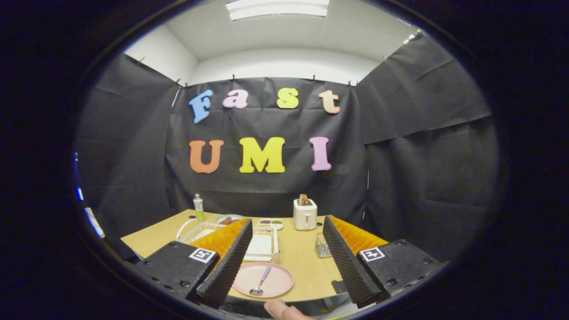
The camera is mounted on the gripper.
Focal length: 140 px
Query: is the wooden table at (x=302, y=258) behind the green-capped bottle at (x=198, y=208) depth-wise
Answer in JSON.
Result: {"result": false}
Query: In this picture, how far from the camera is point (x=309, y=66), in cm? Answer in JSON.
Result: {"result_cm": 116.0}
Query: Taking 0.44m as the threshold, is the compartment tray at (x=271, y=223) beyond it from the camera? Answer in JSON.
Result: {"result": true}
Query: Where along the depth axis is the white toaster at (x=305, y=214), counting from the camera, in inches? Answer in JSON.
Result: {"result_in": 28.0}
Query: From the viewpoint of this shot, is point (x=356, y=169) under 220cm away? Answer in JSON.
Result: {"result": true}
